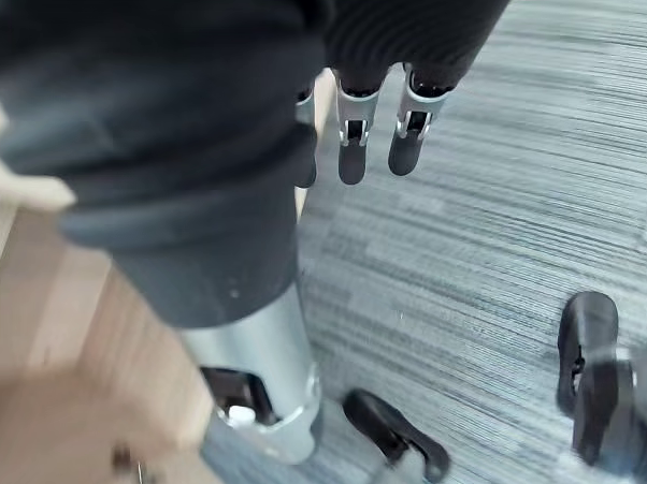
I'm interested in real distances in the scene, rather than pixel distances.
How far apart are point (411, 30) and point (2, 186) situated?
0.36m

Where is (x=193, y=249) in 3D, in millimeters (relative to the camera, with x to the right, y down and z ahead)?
(-22, 1, 55)

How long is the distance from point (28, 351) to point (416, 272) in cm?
79.3

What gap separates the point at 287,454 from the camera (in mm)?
134

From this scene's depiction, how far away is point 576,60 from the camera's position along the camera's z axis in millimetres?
550

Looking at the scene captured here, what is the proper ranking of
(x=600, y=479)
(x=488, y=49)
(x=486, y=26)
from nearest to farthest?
(x=486, y=26)
(x=600, y=479)
(x=488, y=49)

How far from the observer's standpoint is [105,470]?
495 millimetres

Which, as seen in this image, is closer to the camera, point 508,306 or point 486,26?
point 486,26

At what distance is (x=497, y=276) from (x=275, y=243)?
56.7 cm

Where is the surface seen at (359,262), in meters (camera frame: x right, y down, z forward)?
(0.069, 0.040, 0.626)

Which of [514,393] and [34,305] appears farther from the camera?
[34,305]

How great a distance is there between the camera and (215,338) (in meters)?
0.07

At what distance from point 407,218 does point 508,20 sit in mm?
387

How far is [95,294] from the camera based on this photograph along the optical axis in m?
0.73

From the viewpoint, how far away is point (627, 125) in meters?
0.51

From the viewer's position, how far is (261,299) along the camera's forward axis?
0.07 meters

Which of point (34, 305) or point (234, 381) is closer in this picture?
point (234, 381)

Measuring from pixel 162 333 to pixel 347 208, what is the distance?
465 mm

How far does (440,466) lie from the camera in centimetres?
51.4

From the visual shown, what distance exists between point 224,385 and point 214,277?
42mm

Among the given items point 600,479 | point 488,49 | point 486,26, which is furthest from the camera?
point 488,49

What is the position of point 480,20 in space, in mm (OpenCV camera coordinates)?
(30, -42, 64)

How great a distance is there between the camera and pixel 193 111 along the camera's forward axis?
4.5 centimetres
